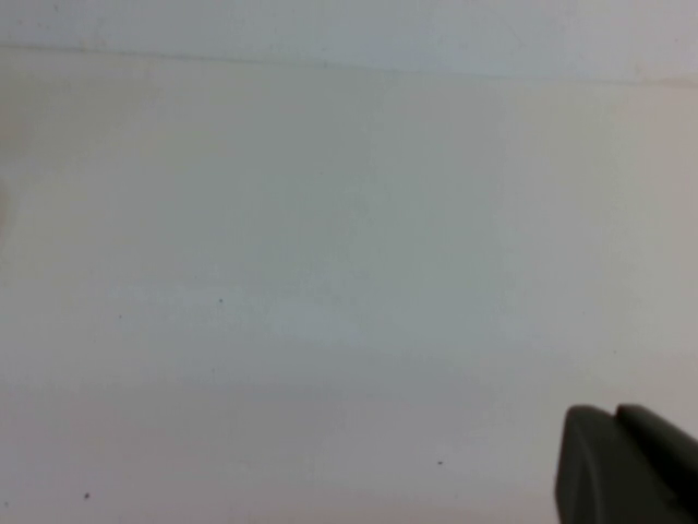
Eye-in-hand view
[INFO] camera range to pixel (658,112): 20.5 inches
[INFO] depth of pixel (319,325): 12.5 inches
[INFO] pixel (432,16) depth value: 19.7 inches
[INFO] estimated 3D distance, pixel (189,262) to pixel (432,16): 11.2 inches
